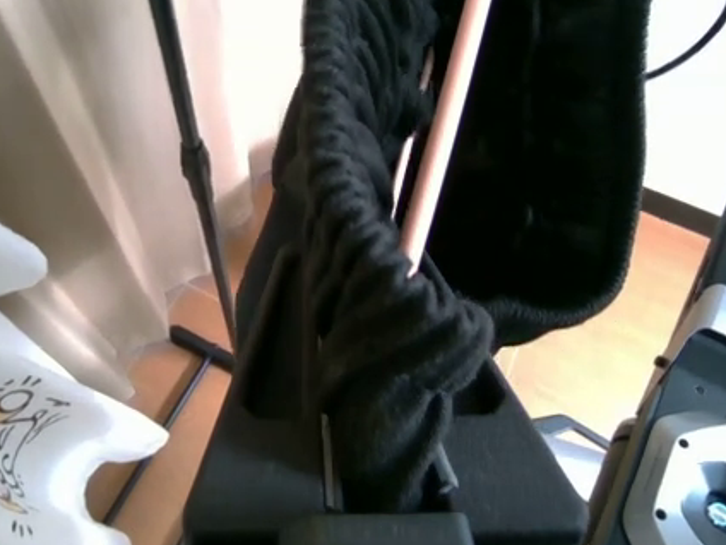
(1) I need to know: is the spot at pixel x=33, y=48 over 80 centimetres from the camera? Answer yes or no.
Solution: No.
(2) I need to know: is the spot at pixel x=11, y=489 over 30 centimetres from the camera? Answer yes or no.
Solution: Yes.
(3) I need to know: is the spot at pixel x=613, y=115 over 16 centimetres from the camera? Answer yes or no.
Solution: Yes.
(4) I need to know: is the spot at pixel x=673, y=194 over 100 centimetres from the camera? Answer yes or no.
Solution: Yes.
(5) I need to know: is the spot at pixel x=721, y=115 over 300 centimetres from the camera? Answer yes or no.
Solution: No.
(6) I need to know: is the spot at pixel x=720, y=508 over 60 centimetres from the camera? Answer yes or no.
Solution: No.
